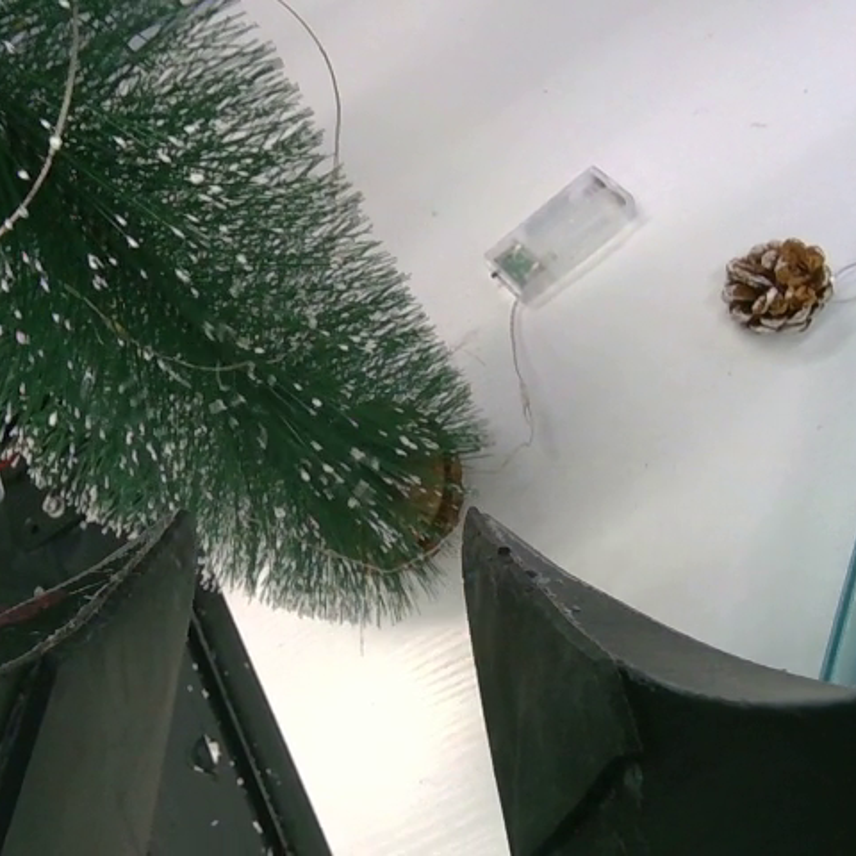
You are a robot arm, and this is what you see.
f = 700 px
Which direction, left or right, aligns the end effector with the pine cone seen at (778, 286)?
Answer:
right
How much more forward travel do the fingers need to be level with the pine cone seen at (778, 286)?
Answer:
approx. 0.170 meters
